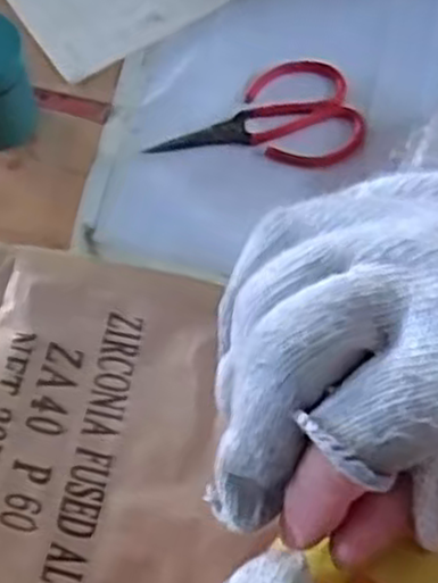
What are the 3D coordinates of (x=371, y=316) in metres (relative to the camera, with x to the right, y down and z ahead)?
(0.035, 0.006, 0.199)

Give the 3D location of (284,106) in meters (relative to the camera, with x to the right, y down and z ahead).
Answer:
(0.054, -0.154, 0.726)

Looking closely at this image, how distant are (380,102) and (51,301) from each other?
32.3 cm

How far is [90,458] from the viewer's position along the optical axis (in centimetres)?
60.0

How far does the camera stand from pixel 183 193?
0.699 m

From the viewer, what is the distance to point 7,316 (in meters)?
0.631

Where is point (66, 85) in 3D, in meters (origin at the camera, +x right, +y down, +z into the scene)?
(-0.129, -0.174, 0.724)

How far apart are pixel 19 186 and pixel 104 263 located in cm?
9.7

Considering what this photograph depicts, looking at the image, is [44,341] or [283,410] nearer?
[283,410]

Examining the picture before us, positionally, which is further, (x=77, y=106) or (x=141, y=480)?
(x=77, y=106)

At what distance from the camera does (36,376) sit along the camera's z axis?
617mm

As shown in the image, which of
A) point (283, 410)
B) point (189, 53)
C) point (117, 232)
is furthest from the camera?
point (189, 53)

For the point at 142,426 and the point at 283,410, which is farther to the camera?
the point at 142,426

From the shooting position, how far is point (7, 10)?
74.9cm

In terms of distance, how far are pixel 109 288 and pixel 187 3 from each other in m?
0.281

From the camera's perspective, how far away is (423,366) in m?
0.191

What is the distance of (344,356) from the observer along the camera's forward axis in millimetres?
200

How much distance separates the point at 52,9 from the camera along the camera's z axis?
2.453 feet

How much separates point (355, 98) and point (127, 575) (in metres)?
0.429

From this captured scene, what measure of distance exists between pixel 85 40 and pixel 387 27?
263 mm

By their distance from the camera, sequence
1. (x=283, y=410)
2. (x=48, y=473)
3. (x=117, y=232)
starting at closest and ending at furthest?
(x=283, y=410) < (x=48, y=473) < (x=117, y=232)

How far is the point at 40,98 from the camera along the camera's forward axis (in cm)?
71.7

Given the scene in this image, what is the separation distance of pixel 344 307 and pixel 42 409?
0.445 m
